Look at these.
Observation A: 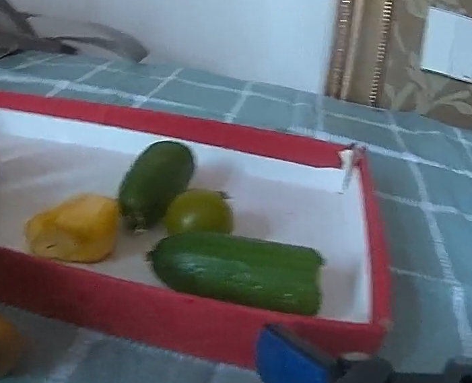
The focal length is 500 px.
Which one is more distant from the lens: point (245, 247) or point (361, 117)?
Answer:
Point (361, 117) is deeper.
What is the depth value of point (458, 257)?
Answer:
Looks like 12.4in.
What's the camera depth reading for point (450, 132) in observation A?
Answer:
I'd say 22.6in.
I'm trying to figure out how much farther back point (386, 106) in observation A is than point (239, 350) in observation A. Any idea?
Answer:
20.3in.
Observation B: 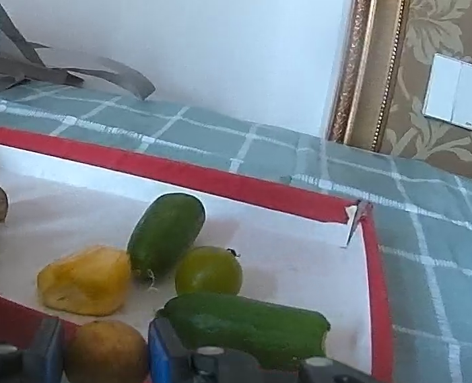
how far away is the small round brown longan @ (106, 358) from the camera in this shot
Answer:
I'd estimate 4.7in.
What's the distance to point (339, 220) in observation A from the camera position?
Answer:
Depth: 12.4in.
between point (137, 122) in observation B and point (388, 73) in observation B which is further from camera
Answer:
Point (388, 73) in observation B, it's more distant.
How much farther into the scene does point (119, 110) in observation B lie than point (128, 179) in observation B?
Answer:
The gap is 9.0in.
